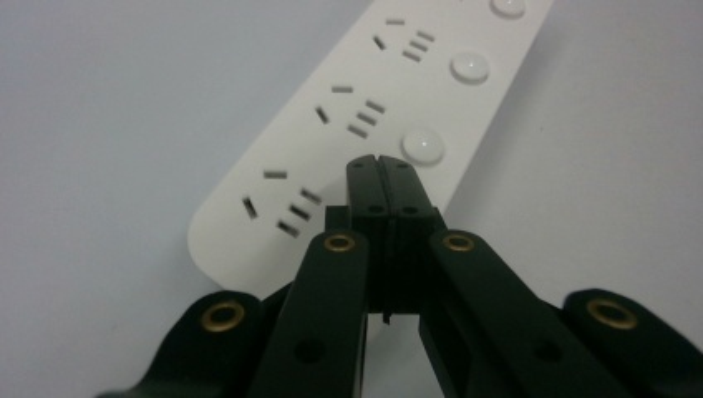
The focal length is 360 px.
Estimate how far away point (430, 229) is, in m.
0.083
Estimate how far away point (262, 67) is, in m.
0.180
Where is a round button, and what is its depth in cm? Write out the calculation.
Location: (420, 145)
Edges: (402, 147), (443, 147)
Apparent span = 443 - 402 = 41 px
Actual span ≈ 1.5 cm
Depth = focal length * actual span / apparent span = 360 * 1.5 / 41 = 13.2 cm
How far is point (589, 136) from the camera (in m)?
0.167
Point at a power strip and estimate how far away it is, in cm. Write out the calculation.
Location: (398, 98)
Edges: (310, 78), (450, 197)
Apparent span = sqrt((450 - 310)^2 + (197 - 78)^2) = 184 px
Actual span ≈ 7.0 cm
Depth = focal length * actual span / apparent span = 360 * 7.0 / 184 = 13.7 cm
